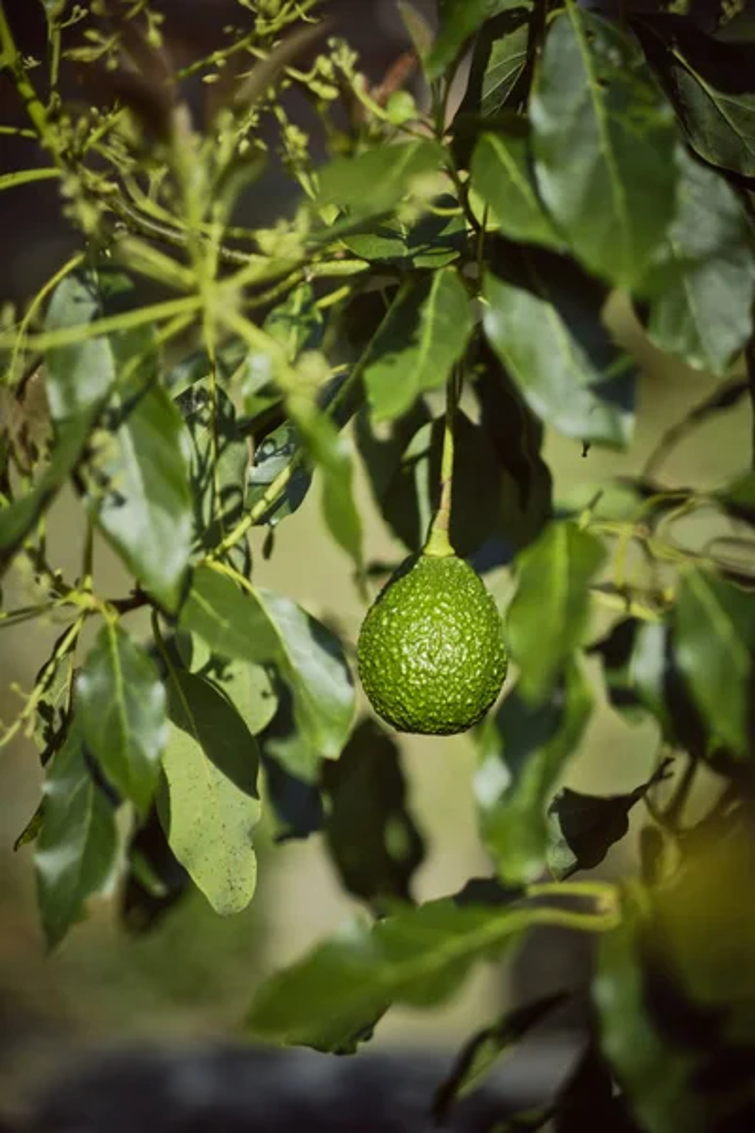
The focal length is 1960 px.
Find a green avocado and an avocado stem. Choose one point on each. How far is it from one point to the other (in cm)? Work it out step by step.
Green avocado: pixel (433, 648), depth ≈ 95.8 cm
Avocado stem: pixel (446, 476), depth ≈ 99.7 cm
Offset across the image ≈ 8.6 cm
Depth offset = 99.7 − 95.8 = 3.9 cm
Total distance = √(offset across the image² + depth offset²) = √(8.6² + 3.9²) = 9.4 cm
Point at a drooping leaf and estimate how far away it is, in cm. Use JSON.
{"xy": [384, 971], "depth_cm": 78.9}
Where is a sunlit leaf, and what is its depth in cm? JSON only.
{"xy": [210, 792], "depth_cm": 100.9}
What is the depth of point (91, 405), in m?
0.850
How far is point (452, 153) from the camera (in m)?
0.874
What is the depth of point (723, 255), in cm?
84.7
